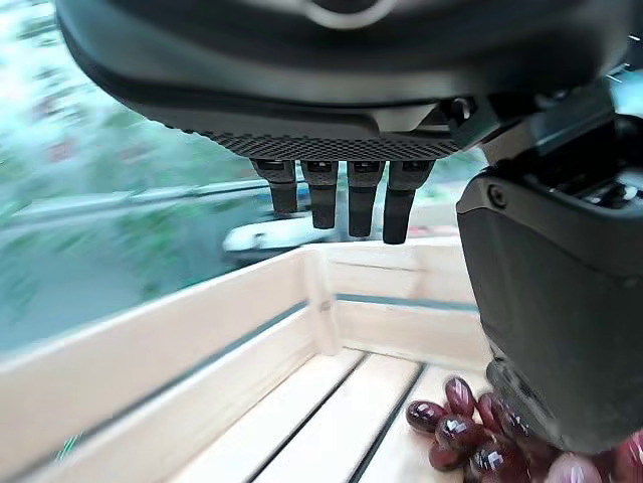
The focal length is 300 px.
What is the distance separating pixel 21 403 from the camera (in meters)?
0.19

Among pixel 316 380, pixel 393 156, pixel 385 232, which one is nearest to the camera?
pixel 393 156

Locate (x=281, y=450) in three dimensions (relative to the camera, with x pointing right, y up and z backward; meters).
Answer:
(-0.048, -0.168, -0.260)

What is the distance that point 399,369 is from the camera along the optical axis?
335mm

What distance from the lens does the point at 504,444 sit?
192mm

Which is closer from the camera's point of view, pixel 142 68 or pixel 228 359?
pixel 142 68

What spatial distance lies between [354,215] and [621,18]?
4.74 inches

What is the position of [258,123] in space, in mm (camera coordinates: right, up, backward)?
(-16, 27, -63)

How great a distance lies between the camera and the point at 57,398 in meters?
0.20

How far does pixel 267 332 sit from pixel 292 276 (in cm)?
7.5

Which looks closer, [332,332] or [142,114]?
[142,114]

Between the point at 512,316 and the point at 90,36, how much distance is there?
0.319ft

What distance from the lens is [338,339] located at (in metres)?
0.40

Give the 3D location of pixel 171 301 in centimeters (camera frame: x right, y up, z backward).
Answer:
(-14.4, -4.2, -26.4)

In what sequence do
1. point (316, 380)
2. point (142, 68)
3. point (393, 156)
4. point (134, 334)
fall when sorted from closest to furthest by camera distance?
1. point (142, 68)
2. point (393, 156)
3. point (134, 334)
4. point (316, 380)

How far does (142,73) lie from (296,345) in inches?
13.87

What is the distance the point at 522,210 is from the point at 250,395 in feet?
1.06

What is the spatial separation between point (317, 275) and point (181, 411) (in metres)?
0.20

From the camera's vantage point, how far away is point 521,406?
0.08 m

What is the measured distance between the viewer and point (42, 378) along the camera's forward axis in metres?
0.19

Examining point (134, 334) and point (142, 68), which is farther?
point (134, 334)

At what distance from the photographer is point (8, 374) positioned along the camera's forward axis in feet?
0.59

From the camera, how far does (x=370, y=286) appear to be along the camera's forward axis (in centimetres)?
36.2
